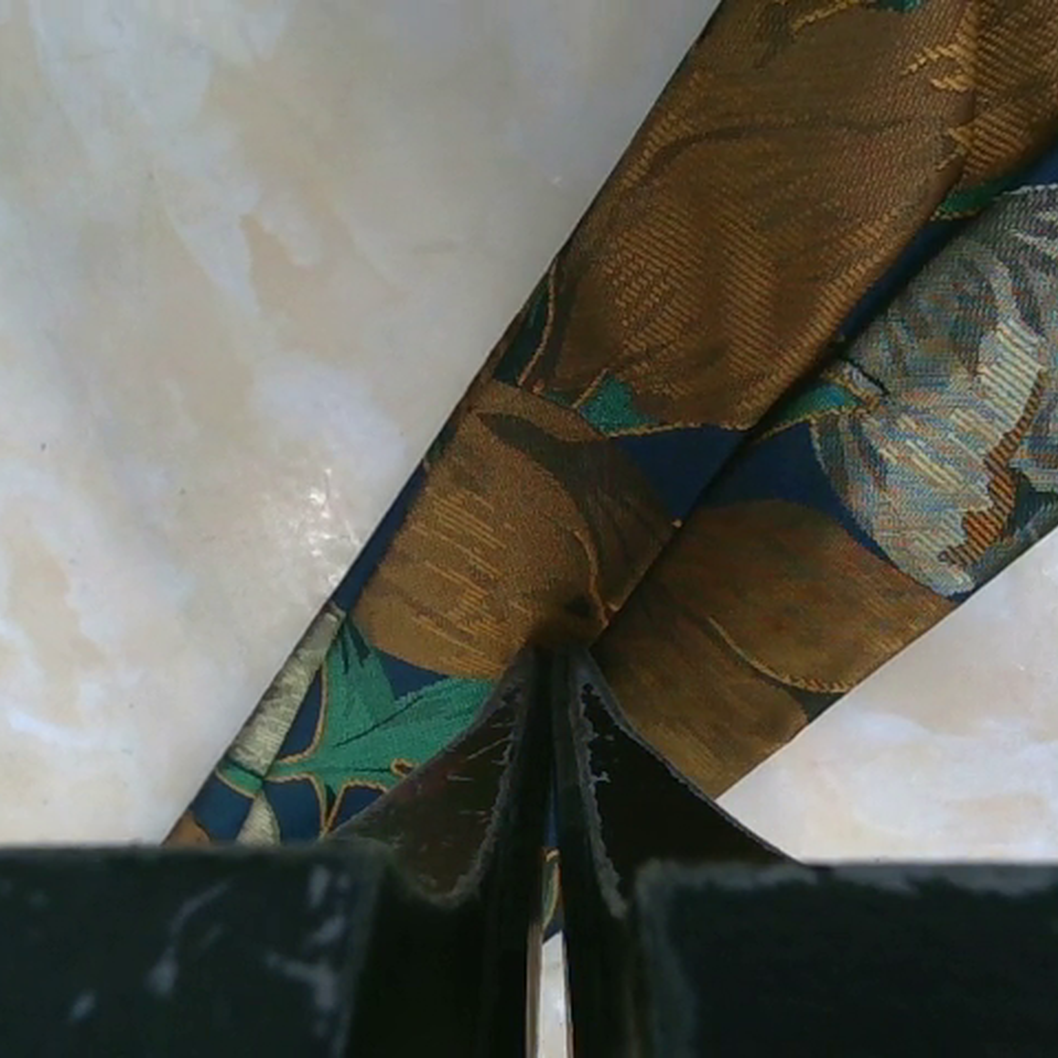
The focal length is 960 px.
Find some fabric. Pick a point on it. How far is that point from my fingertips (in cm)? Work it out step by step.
Where the fingertips would meet: pixel (554, 667), depth ≈ 14.9 cm
Fabric: pixel (940, 254), depth ≈ 11.3 cm
Ahead = object depth - fingertip depth = 11.3 - 14.9 = -3.6 cm
Right of the fingertips ≈ 4.7 cm
Down from the fingertips ≈ -5.4 cm
Distance = sqrt(ahead^2 + right^2 + down^2) = sqrt((-3.6)^2 + 4.7^2 + (-5.4)^2) = 8.0 cm
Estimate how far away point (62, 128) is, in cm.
13.9
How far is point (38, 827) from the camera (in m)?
0.193
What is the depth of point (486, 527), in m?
0.138
